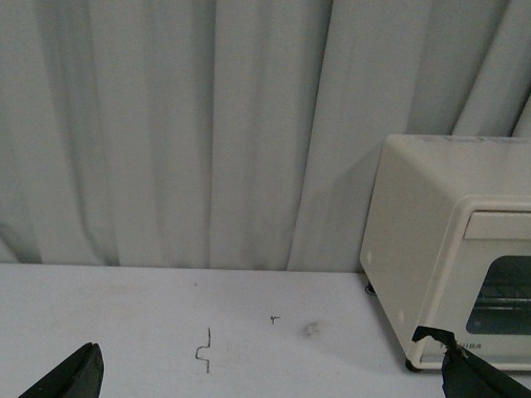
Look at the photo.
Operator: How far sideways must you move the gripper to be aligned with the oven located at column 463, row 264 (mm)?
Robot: right: 187
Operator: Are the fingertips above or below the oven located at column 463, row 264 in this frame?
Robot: below
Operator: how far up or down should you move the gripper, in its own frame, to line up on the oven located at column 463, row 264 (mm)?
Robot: down: 107
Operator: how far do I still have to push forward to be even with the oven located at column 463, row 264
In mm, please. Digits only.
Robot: 218
